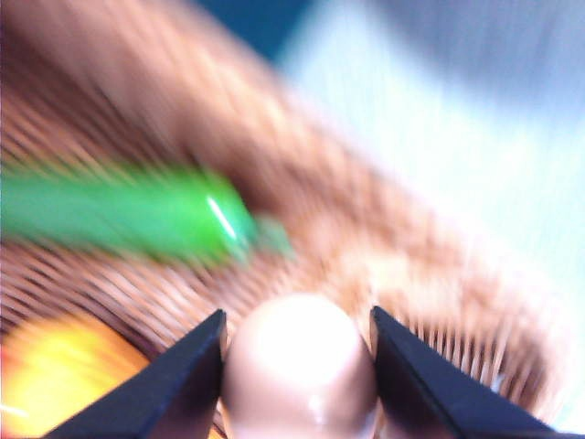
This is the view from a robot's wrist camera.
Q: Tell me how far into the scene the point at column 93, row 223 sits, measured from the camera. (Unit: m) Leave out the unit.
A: 0.161
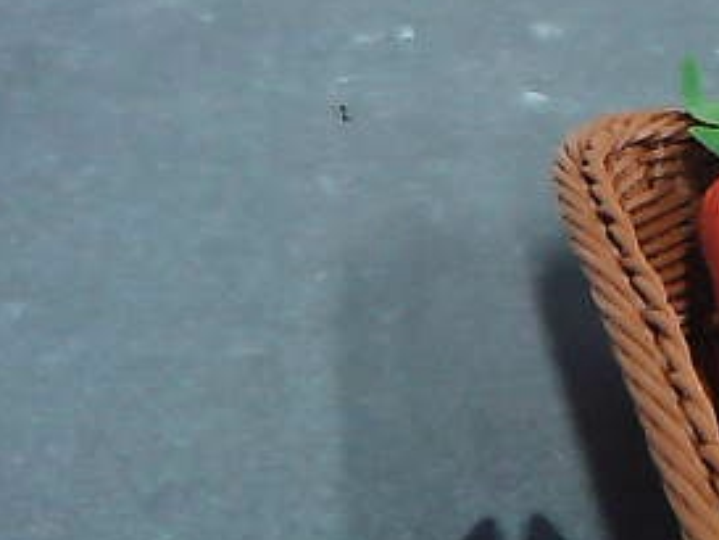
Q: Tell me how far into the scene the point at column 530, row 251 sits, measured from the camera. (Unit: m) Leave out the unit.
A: 0.394
